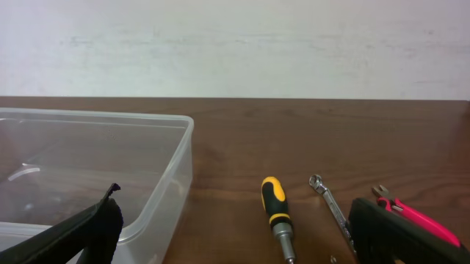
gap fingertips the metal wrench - 10.8 in
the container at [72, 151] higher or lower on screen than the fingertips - higher
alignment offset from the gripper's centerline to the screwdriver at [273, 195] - 1.9 in right and 4.7 in down
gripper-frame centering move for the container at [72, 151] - 8.7 in left and 3.5 in down
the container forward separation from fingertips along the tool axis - 8.2 in
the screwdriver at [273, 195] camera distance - 11.4 in
